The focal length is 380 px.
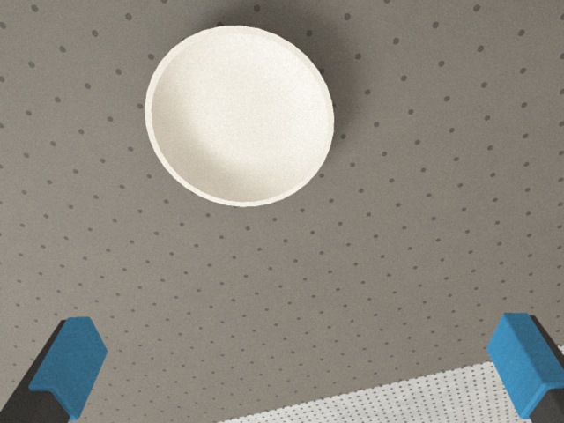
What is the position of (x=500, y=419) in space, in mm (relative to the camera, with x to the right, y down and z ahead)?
(948, 902, 1642)

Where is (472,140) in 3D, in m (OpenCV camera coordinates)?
(0.107, -0.040, 0.212)

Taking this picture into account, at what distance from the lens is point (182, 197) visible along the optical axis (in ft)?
0.760

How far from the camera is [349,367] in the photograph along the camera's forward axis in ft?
1.087

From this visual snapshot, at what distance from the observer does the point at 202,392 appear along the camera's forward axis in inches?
13.83

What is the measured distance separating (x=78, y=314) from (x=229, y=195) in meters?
0.171

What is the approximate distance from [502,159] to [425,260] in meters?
0.083

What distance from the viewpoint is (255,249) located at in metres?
0.255

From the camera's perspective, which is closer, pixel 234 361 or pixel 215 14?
pixel 215 14

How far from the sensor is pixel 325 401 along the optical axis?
5.084 ft

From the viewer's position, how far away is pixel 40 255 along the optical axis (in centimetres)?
25.6

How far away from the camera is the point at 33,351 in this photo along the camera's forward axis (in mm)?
314

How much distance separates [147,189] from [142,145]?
2.9 centimetres

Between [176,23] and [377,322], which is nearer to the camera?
[176,23]

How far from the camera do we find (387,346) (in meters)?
0.316

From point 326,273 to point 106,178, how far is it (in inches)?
6.16

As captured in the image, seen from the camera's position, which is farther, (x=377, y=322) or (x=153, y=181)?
(x=377, y=322)

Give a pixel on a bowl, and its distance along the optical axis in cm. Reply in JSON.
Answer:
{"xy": [239, 115], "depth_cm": 19.9}
